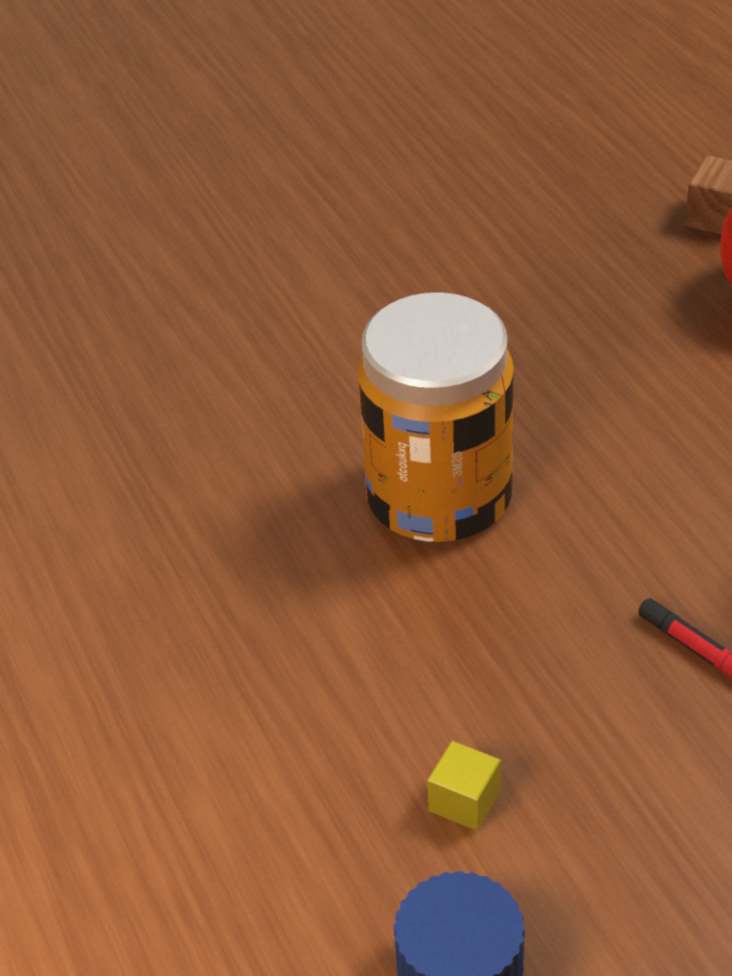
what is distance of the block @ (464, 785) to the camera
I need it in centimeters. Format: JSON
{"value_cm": 74.6}

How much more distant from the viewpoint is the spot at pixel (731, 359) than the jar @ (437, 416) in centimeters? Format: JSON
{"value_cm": 14.6}

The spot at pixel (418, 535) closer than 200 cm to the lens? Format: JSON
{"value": true}

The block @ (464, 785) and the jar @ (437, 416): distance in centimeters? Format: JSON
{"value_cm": 16.8}

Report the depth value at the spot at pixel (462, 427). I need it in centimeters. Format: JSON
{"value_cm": 81.7}

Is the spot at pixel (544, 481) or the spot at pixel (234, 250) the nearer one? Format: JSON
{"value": "spot at pixel (544, 481)"}

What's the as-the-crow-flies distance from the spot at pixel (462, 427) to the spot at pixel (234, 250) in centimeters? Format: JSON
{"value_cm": 28.2}

